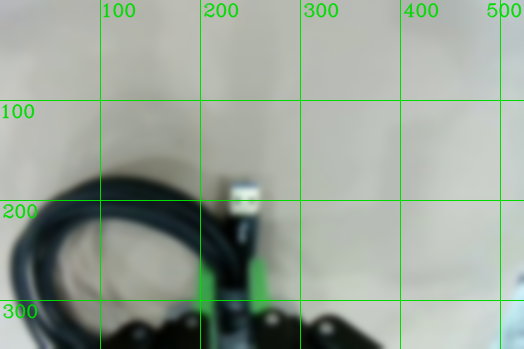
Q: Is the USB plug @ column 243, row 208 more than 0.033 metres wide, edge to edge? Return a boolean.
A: False
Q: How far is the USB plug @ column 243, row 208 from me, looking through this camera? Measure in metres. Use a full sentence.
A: Looking through the camera, the USB plug @ column 243, row 208 is about 0.145 metres away.
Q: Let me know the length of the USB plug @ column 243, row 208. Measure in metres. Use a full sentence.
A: Measured end to end, the USB plug @ column 243, row 208 is approximately 0.034 metres.
